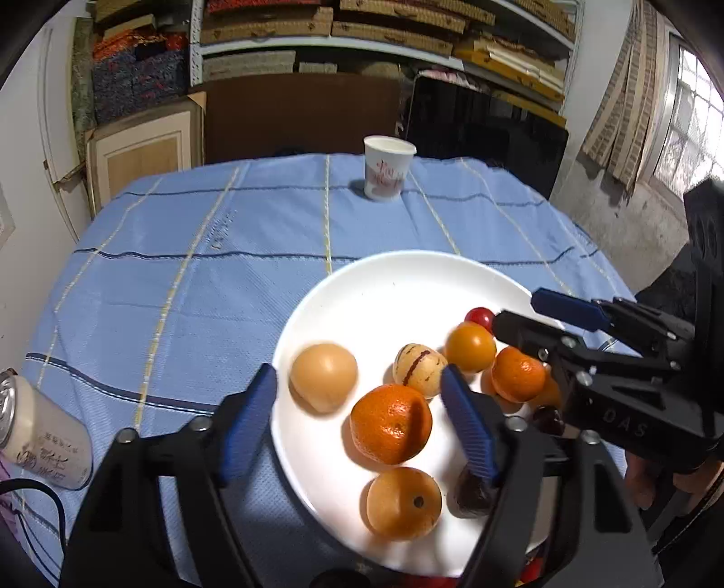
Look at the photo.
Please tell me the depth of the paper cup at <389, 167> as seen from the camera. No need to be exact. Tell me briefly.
In this image, the depth of the paper cup at <389, 167> is roughly 0.34 metres.
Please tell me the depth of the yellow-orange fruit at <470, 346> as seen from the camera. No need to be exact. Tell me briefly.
In this image, the depth of the yellow-orange fruit at <470, 346> is roughly 0.18 metres.
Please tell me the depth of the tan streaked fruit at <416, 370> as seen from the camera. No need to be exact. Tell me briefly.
In this image, the depth of the tan streaked fruit at <416, 370> is roughly 0.16 metres.
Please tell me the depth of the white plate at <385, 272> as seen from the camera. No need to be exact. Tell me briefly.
In this image, the depth of the white plate at <385, 272> is roughly 0.24 metres.
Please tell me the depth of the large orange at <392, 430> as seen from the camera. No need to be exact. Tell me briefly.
In this image, the depth of the large orange at <392, 430> is roughly 0.13 metres.
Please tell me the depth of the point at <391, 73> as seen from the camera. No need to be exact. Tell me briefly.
In this image, the depth of the point at <391, 73> is roughly 0.93 metres.
